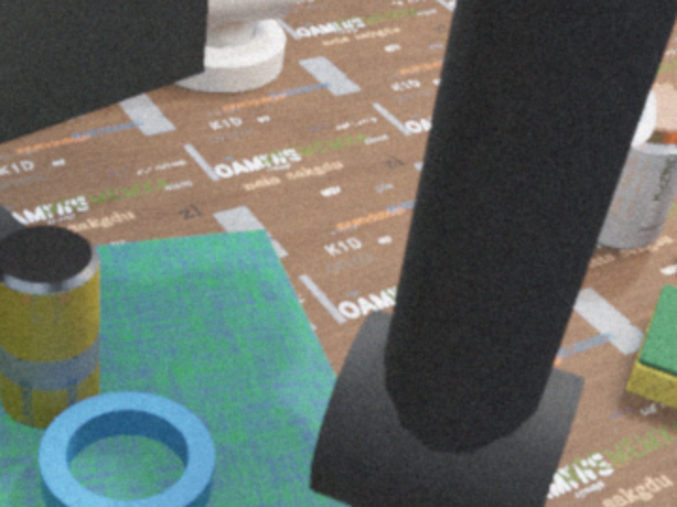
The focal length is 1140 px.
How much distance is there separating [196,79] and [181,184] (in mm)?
158

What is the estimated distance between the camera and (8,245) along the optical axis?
67.4cm

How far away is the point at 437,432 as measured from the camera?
1.596ft

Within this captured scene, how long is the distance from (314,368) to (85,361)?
17.6 cm

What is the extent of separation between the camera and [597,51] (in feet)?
1.196

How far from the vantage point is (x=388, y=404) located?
500 millimetres

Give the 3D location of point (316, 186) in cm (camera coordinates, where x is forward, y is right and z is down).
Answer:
(98.8, -1.9, -5.7)

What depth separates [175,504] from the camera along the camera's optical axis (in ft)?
2.156

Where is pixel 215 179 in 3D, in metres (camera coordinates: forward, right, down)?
(0.977, -0.106, -0.064)

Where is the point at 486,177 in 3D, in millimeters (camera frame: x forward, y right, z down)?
(403, 51, -26)

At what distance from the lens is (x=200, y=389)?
2.527 feet

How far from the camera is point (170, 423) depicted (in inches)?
27.96

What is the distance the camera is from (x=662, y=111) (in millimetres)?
921

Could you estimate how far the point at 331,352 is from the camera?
2.690ft
